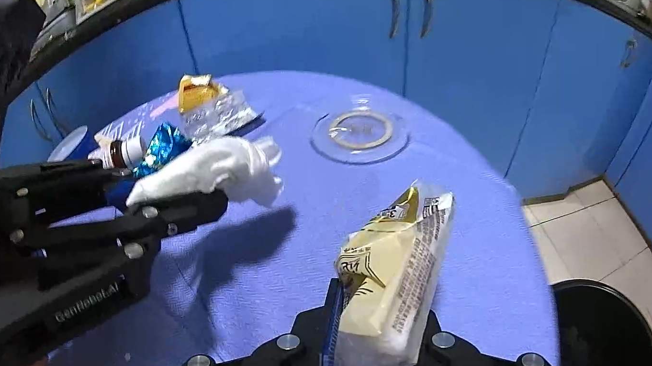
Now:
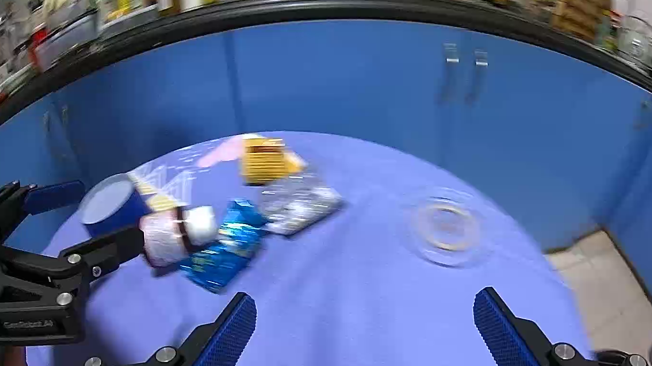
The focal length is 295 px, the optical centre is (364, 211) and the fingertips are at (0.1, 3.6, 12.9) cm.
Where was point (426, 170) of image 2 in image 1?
[354, 87]
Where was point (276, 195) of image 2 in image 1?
[201, 120]
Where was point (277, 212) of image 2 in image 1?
[203, 136]
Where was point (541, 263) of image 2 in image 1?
[475, 161]
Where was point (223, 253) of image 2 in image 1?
[143, 168]
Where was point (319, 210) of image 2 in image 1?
[235, 127]
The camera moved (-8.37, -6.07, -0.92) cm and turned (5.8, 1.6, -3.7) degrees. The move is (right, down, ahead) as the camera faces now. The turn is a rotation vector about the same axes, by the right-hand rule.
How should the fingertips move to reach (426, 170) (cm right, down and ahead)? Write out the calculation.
Match in image 1: (354, 87)
Lens distortion: small
Corrected for the turn = (354, 87) rotated by (-5.8, -1.6, 3.7) degrees = (353, 120)
Parallax in x = 353 − 426 = -73 px
Pixels from centre = 353 − 364 = -11 px
Depth = (focal length × move right − pixels from centre × move ahead) / parallax = (295 × (-8.37) − (-11) × (-0.92)) / (-73) = (-2469.15 − 10.12) / (-73) = -2479.27 / (-73) = 34.0 cm
Right of the camera ≈ 7.4 cm
Down from the camera ≈ -4.8 cm
Offset = (right, down, depth) − fingertips = (7.4, -4.8, 34.0) − (0.1, 3.6, 12.9) = (7.3, -8.4, 21.1) cm
Is that point where the fingertips would close? no
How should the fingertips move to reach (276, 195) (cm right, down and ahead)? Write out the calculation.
Match in image 1: (201, 120)
Lens distortion: too large to triangulate
Depth by eye ≈ 26.2 cm
Right of the camera ≈ -8.0 cm
Down from the camera ≈ -1.4 cm
Offset = (right, down, depth) − fingertips = (-8.0, -1.4, 26.2) − (0.1, 3.6, 12.9) = (-8.1, -5.0, 13.3) cm
Is that point where the fingertips would close? no
